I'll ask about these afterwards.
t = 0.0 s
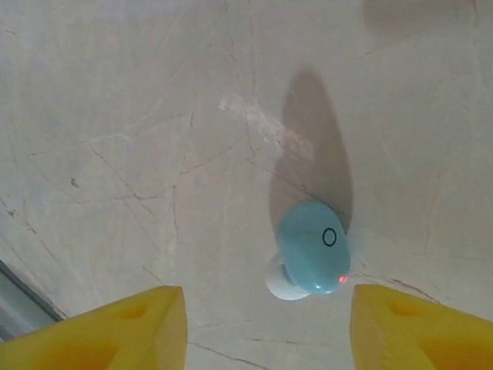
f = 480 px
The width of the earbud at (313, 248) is 0.6 inches.
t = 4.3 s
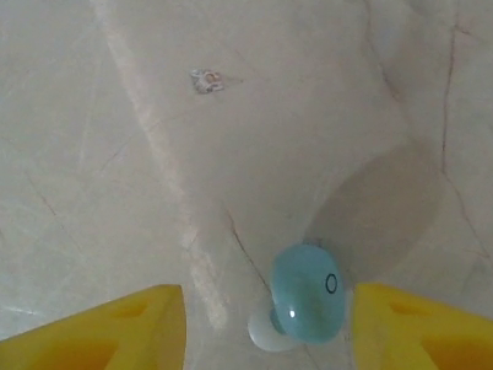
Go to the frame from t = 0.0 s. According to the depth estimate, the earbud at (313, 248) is 4.3 inches from the camera.
